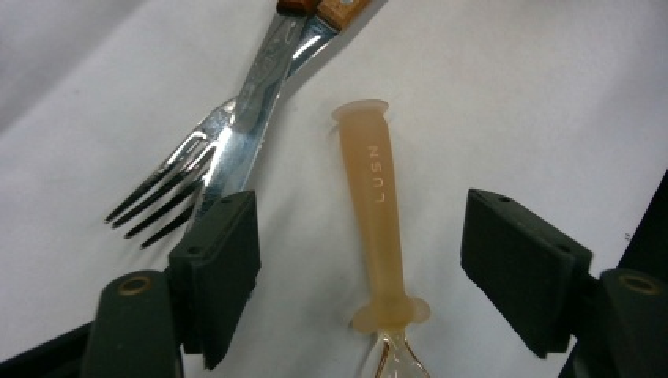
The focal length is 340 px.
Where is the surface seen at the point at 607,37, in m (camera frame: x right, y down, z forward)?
(0.132, -0.074, 0.164)

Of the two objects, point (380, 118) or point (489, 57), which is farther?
point (489, 57)

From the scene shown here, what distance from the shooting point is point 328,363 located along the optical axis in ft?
0.386

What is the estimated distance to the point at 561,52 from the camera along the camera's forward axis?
15.8 cm

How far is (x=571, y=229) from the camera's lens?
0.141 m

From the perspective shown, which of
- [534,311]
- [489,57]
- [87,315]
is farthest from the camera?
[489,57]

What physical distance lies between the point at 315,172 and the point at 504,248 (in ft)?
0.234

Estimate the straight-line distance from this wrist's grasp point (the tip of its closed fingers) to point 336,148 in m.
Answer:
0.031

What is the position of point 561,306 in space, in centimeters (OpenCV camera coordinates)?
(4.5, 2.3, 6.7)

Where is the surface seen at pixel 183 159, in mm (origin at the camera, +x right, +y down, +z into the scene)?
(-54, -11, 122)

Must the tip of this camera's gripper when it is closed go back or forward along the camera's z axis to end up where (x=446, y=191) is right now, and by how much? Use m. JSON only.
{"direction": "forward", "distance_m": 0.023}

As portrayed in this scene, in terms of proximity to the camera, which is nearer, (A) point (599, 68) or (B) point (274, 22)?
(B) point (274, 22)

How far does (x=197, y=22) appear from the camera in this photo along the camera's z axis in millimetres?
134

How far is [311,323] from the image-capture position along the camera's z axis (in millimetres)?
119

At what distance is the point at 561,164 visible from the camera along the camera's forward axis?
14.6 centimetres

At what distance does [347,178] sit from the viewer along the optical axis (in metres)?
0.123

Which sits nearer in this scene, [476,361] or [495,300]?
[495,300]

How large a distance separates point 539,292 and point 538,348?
0.043 ft

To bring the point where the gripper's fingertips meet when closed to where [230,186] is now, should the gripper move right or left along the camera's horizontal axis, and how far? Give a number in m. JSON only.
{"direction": "left", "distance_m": 0.045}

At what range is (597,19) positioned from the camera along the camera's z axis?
0.165 meters

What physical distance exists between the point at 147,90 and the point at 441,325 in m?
0.140

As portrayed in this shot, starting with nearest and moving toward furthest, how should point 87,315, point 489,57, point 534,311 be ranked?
1. point 534,311
2. point 87,315
3. point 489,57

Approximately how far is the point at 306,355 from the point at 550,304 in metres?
0.080

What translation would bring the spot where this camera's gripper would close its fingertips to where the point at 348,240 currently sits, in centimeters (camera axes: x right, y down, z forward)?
(-0.4, 1.1, 1.3)

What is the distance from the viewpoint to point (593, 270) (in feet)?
0.456

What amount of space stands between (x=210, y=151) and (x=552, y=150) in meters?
0.141

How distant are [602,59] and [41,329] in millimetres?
250
